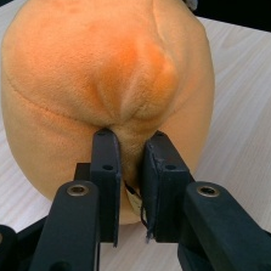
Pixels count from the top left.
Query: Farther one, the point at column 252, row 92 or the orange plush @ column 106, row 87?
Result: point at column 252, row 92
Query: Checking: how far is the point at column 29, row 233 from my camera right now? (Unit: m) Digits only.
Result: 0.062
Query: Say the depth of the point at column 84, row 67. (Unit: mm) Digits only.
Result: 81
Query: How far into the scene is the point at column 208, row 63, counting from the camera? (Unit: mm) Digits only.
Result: 109
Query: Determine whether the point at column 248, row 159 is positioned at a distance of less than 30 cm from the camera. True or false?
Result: true
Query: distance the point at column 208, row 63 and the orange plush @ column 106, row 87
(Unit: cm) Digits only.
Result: 4.8
